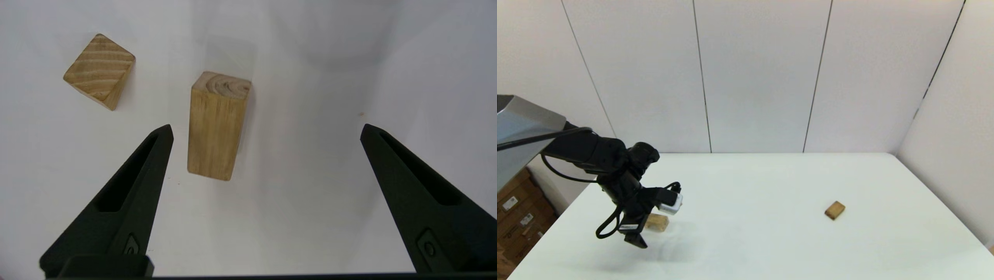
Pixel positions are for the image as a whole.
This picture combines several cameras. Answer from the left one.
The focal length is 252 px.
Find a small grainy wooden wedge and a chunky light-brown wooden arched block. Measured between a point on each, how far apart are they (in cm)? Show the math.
Small grainy wooden wedge: pixel (99, 71), depth ~ 14.7 cm
Chunky light-brown wooden arched block: pixel (215, 124), depth ~ 13.9 cm
Difference in the image plane ~ 7.7 cm
Depth difference = 14.7 - 13.9 = 0.8 cm
Total distance = sqrt(difference in the image plane**2 + depth difference**2) = sqrt(7.7**2 + 0.8**2) = 7.7 cm
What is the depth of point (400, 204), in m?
0.093
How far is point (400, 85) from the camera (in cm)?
14.7
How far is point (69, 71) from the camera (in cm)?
14.2
